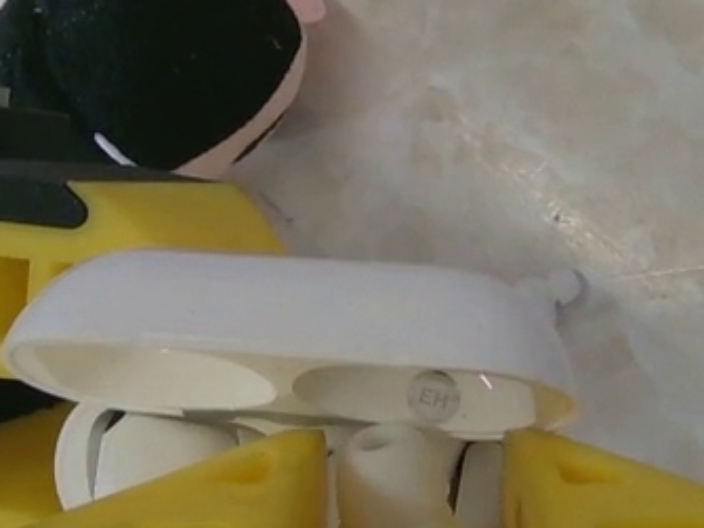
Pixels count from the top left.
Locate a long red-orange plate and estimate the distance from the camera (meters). The camera can't see the long red-orange plate from here.
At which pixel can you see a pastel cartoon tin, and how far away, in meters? I'd need a view that shows the pastel cartoon tin, and this one doesn't.
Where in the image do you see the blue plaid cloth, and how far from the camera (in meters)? I can't answer that: there isn't a blue plaid cloth in the photo.
Locate the open lid and estimate the distance from the camera (meters). 288,322, 0.079 m
